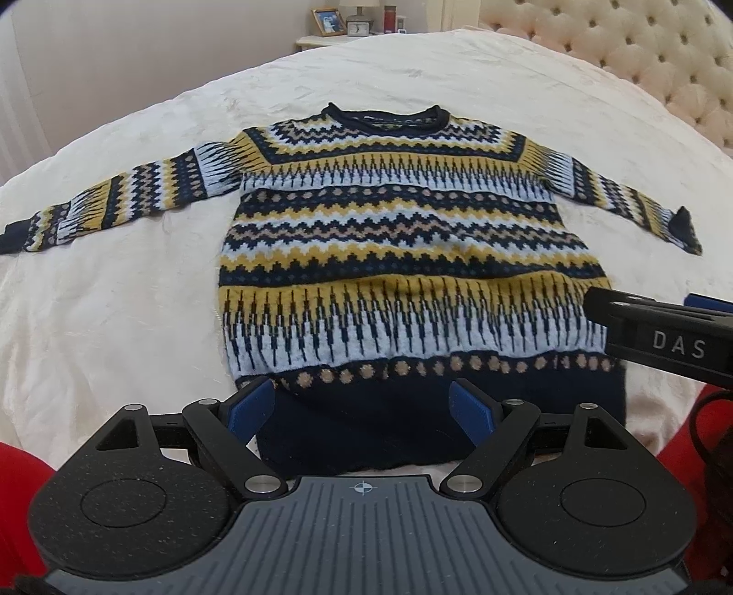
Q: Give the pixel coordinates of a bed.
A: column 114, row 298
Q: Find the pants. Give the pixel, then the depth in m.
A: The camera can't see the pants from here.
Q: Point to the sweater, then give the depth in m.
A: column 403, row 256, 0.29 meters
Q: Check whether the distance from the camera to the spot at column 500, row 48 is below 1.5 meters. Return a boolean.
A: True
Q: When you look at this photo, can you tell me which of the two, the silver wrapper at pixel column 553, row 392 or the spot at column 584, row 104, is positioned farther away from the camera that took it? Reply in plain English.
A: I'd need a view that shows the silver wrapper, and this one doesn't.
